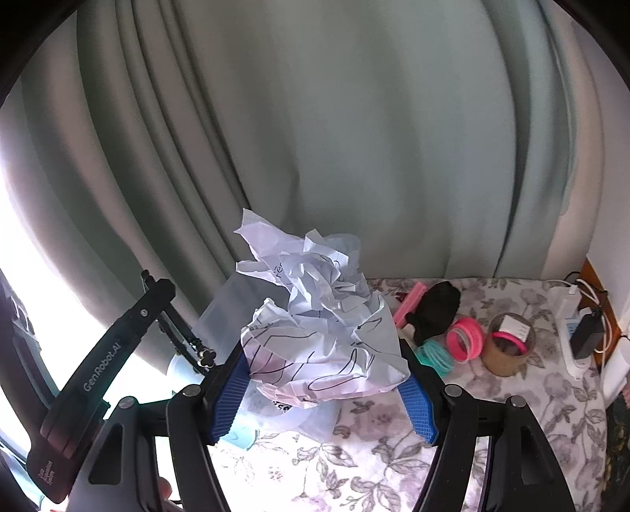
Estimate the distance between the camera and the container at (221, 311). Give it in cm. About 36 cm.
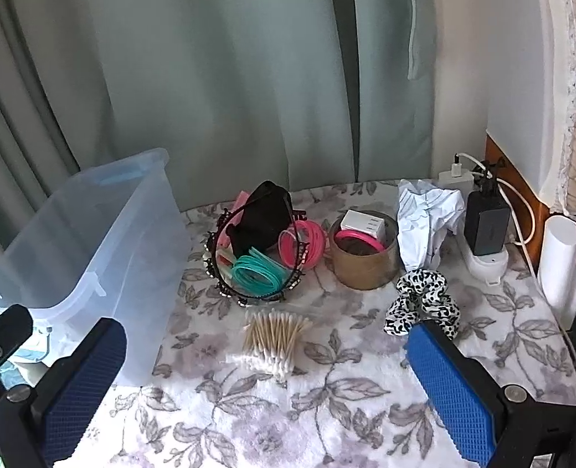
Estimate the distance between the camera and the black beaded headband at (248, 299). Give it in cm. About 42 cm.
